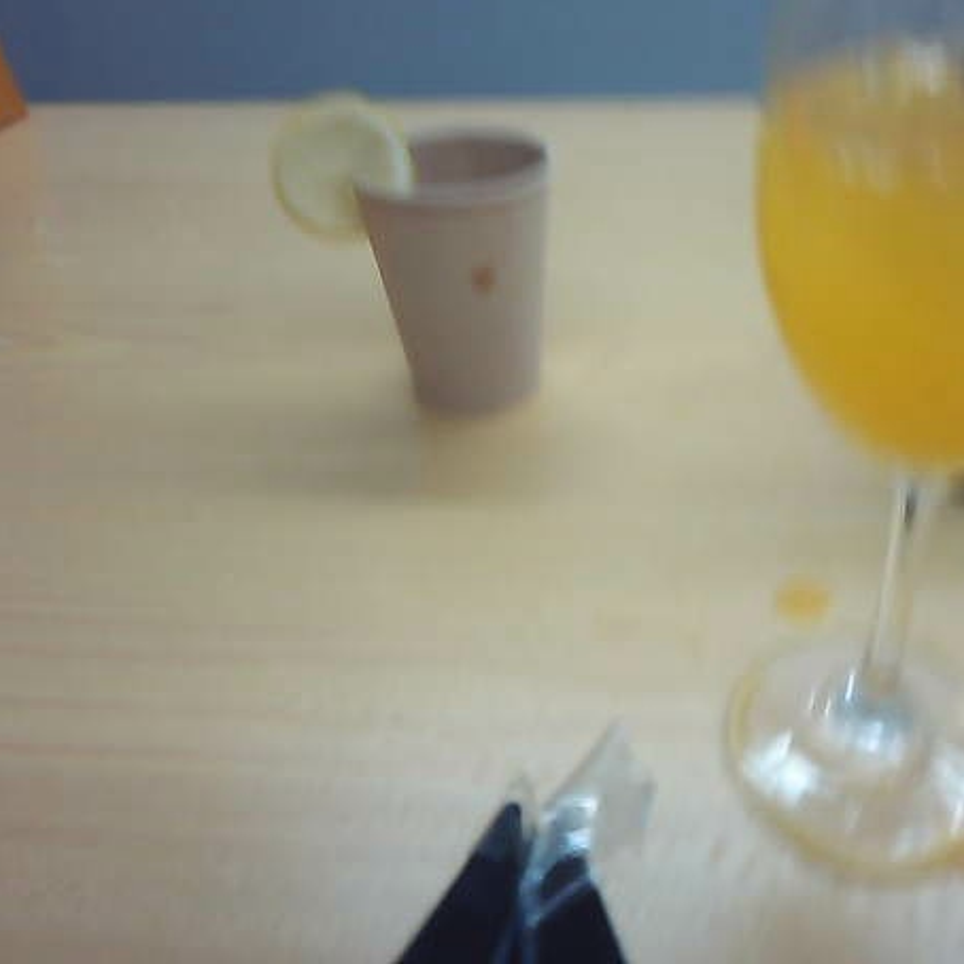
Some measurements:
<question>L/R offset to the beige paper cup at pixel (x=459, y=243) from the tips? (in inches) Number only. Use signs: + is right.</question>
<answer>-2.0</answer>
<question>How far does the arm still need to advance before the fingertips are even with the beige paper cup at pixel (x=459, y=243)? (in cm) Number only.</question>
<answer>26.8</answer>
